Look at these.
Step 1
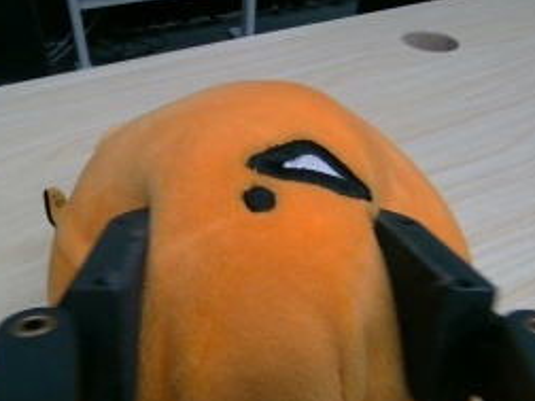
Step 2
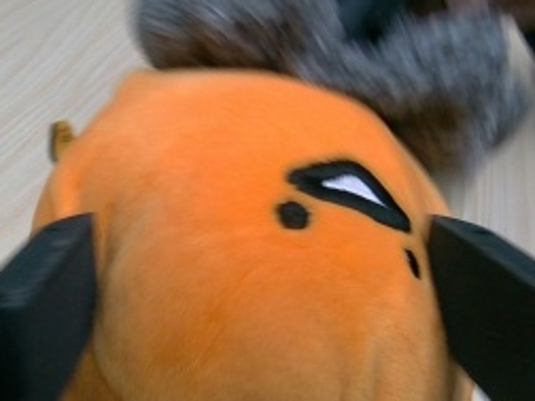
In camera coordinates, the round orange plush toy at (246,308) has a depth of 0.074 metres.
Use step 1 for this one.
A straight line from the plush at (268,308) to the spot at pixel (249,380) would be 0.012 metres long.
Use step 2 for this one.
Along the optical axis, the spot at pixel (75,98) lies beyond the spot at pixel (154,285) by 0.202 metres.
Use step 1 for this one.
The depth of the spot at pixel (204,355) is 0.074 metres.
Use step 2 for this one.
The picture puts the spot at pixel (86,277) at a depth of 0.078 metres.
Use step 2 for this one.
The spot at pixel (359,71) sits 0.147 metres from the camera.
